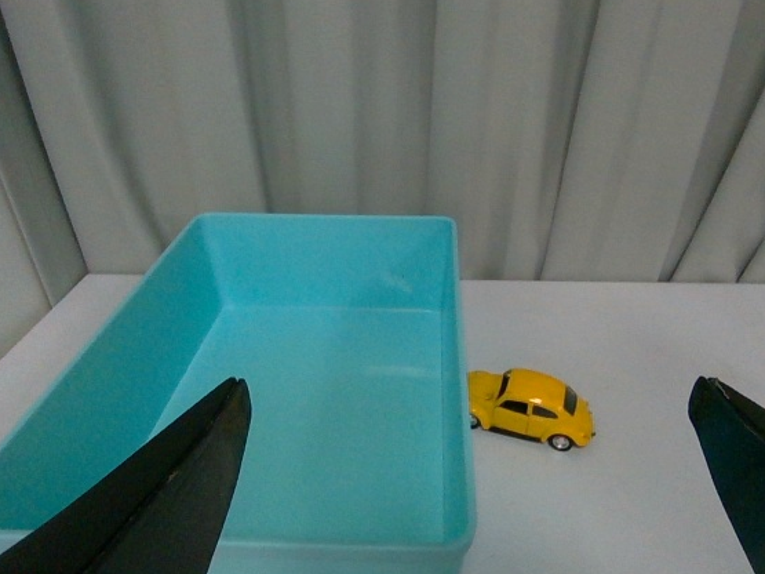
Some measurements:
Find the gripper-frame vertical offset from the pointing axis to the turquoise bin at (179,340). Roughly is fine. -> Down: 8 in.
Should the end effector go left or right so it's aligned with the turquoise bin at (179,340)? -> Left.
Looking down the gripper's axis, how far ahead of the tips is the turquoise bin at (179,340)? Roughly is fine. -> 11 in.
